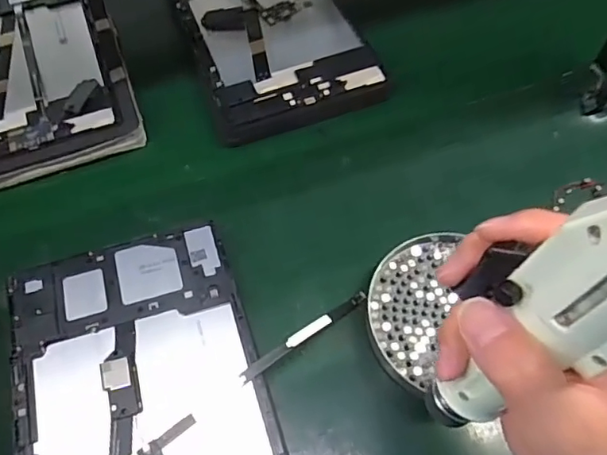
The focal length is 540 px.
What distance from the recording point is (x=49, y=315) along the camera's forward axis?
0.345 metres

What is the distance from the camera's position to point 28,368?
12.89 inches

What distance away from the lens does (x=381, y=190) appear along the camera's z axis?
418mm

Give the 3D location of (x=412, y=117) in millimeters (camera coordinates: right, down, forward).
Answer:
(94, -95, 472)

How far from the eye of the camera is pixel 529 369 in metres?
0.193

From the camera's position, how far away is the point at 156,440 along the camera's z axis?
311mm

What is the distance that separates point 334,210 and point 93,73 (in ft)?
0.817

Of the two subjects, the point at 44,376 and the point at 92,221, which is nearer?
the point at 44,376

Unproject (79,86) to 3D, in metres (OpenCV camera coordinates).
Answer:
(-0.195, -0.123, 0.448)

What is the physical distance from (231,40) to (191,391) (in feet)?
1.048

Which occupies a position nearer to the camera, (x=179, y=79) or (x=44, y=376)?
(x=44, y=376)

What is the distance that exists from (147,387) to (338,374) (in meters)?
0.120

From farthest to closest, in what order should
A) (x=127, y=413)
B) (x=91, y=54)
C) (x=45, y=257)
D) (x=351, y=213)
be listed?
(x=91, y=54) > (x=351, y=213) > (x=45, y=257) > (x=127, y=413)

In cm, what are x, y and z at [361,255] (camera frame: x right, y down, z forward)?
(4.2, 2.0, 39.8)

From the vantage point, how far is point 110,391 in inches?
12.64

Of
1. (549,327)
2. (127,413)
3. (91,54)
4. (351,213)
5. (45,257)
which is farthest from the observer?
(91,54)

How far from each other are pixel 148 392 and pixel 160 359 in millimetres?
21

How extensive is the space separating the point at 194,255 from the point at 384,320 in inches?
5.33

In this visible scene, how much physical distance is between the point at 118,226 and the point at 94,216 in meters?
0.024

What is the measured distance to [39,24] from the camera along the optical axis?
0.497 metres

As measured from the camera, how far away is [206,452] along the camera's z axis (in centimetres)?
31.1

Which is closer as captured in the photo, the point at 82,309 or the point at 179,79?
the point at 82,309

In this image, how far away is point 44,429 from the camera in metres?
0.313
